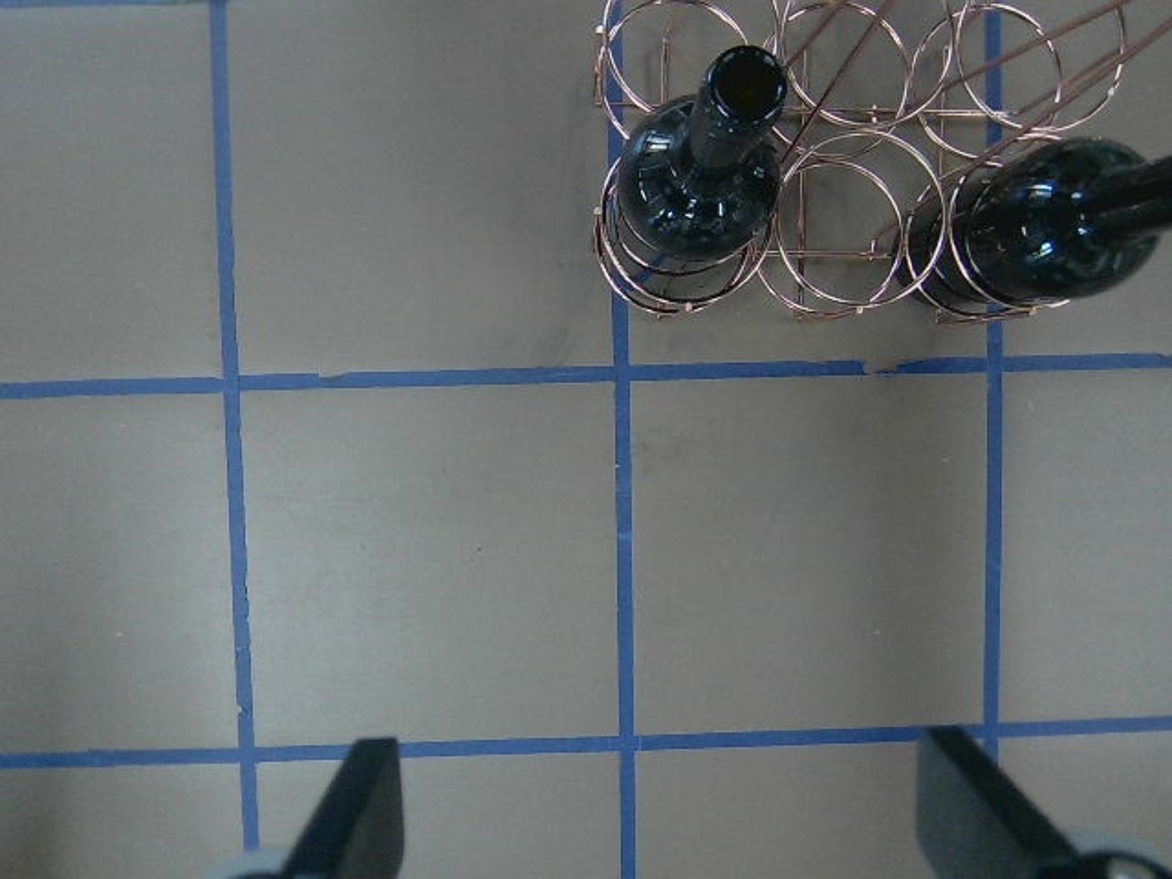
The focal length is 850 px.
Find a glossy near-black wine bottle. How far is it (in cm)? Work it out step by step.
Position in the image: (698, 165)
Edges: (625, 145), (777, 157)
Size in pixels = sqrt((777 - 625)^2 + (157 - 145)^2) = 152 px
Actual size ≈ 6.6 cm
Distance from the camera = focal length * actual size / size in pixels = 850 * 6.6 / 152 = 36.9 cm
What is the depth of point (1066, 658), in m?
0.549
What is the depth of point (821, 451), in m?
0.538
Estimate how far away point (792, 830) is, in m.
0.553
